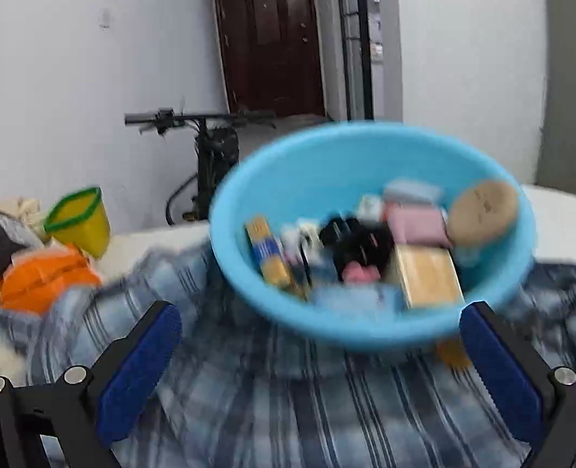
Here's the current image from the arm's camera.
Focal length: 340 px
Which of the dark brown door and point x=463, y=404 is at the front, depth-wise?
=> Point x=463, y=404, I think.
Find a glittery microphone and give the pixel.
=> This photo doesn't show any glittery microphone.
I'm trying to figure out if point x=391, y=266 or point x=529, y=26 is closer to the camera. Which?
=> Closer: point x=391, y=266
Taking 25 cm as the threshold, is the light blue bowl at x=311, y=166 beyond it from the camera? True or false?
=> True.
